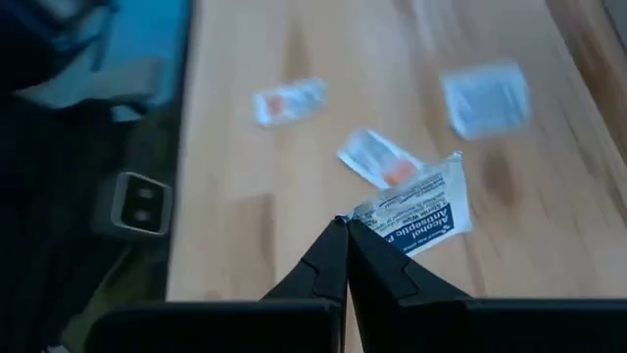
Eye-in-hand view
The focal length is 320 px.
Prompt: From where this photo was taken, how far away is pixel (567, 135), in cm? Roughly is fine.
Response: 19 centimetres

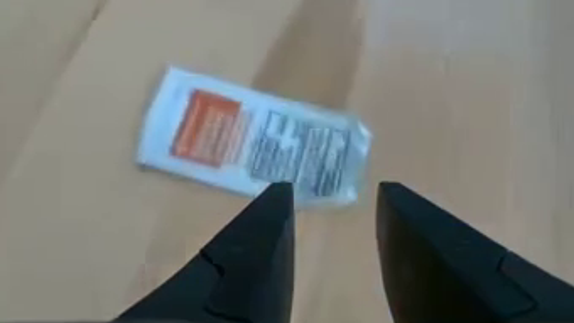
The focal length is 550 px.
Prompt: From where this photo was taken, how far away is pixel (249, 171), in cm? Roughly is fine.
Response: 15 centimetres

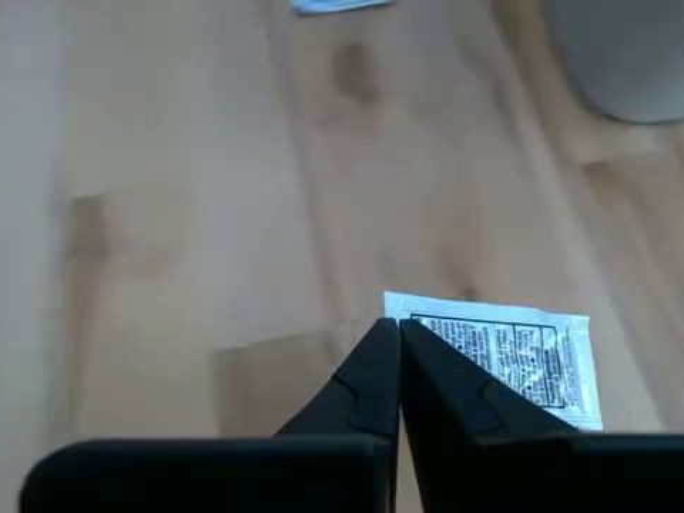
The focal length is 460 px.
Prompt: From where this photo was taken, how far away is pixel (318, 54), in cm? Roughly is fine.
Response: 19 centimetres

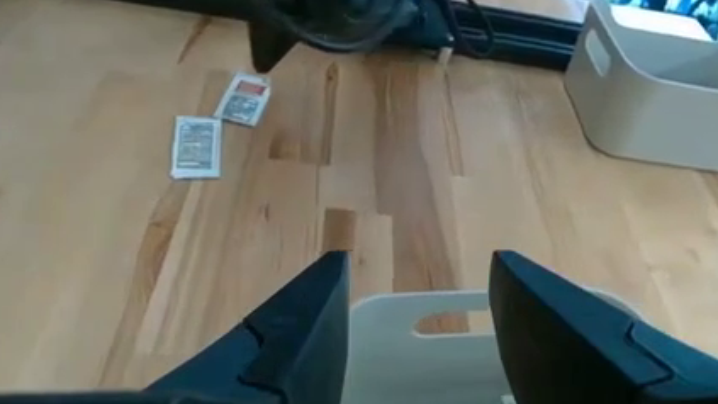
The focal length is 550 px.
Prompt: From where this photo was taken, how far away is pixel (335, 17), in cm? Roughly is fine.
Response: 32 centimetres

